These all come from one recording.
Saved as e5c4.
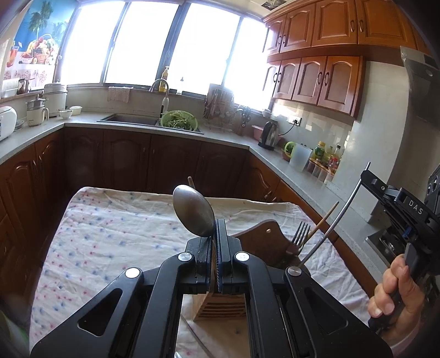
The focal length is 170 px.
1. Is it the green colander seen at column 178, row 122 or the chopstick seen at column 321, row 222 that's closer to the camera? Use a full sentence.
Comparing how far the green colander seen at column 178, row 122 and the chopstick seen at column 321, row 222 are from the camera, the nearer is the chopstick.
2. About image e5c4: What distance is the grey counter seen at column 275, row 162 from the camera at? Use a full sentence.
The picture puts the grey counter seen at column 275, row 162 at a depth of 1009 mm.
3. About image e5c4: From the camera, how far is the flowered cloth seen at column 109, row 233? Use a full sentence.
From the look of it, the flowered cloth seen at column 109, row 233 is 319 mm from the camera.
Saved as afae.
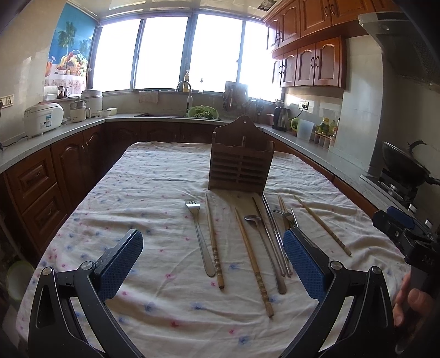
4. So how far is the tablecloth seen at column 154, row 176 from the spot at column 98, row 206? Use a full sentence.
Measured point to point, the tablecloth seen at column 154, row 176 and the spot at column 98, row 206 are 182 mm apart.
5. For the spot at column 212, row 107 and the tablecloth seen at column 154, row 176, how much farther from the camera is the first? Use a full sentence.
From the camera, the spot at column 212, row 107 is more distant than the tablecloth seen at column 154, row 176 by 1350 mm.
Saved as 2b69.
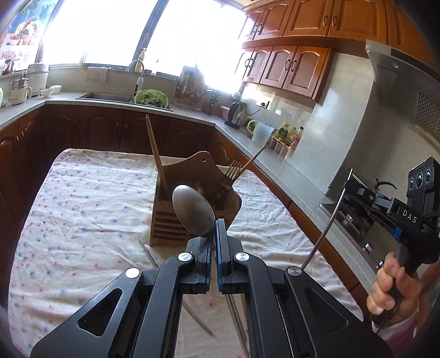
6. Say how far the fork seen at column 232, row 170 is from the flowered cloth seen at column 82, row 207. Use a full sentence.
The vector from the fork seen at column 232, row 170 to the flowered cloth seen at column 82, row 207 has a length of 340 mm.
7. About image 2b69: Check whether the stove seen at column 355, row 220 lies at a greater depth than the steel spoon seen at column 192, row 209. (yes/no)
Yes.
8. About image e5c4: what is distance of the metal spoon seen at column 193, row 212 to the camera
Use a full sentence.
From the lens, the metal spoon seen at column 193, row 212 is about 99 mm away.
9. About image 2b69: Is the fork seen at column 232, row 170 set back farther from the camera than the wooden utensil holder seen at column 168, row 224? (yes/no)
Yes.
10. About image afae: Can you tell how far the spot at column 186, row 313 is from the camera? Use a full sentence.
The camera sees the spot at column 186, row 313 at a depth of 149 mm.
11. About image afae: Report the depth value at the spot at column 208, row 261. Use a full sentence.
The spot at column 208, row 261 lies at roughly 226 mm from the camera.
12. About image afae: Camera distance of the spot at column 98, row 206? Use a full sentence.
The spot at column 98, row 206 sits 296 mm from the camera.
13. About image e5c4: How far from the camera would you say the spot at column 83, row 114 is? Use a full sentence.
The range from the camera to the spot at column 83, row 114 is 1089 mm.
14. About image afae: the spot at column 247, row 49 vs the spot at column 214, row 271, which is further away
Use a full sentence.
Of the spot at column 247, row 49 and the spot at column 214, row 271, the camera is farther from the spot at column 247, row 49.
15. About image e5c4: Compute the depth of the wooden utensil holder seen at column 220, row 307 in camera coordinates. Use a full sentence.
From the lens, the wooden utensil holder seen at column 220, row 307 is about 177 mm away.
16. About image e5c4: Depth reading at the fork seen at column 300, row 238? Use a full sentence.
Along the camera's viewing axis, the fork seen at column 300, row 238 is 229 mm out.
